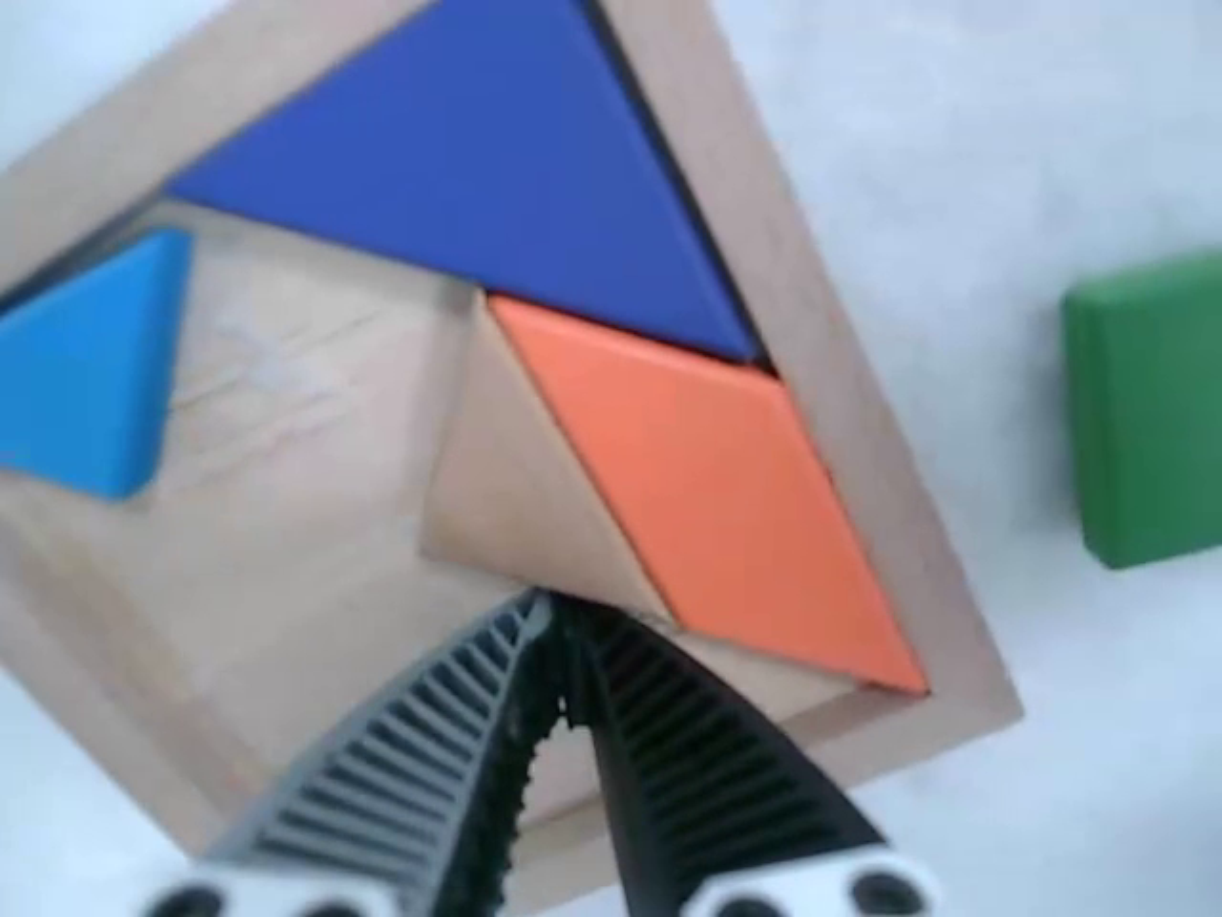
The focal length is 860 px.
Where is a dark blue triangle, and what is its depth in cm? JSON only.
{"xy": [478, 148], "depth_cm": 8.9}
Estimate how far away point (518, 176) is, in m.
0.090
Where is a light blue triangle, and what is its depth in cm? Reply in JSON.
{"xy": [86, 348], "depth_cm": 9.7}
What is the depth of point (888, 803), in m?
0.129
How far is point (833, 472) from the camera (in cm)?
10.1
